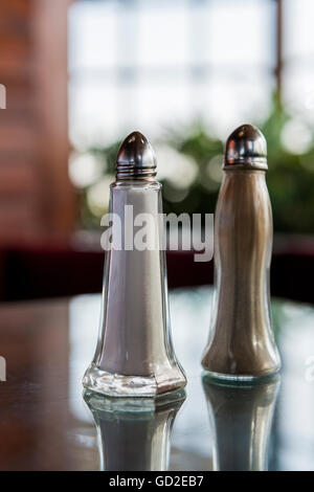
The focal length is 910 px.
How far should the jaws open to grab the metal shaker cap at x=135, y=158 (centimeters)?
2.0 cm.
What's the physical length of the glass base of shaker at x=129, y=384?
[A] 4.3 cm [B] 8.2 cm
A
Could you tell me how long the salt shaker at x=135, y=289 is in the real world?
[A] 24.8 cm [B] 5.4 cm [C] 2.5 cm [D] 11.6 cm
D
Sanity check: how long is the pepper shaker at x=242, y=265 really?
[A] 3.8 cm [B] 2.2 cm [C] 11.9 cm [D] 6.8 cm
C
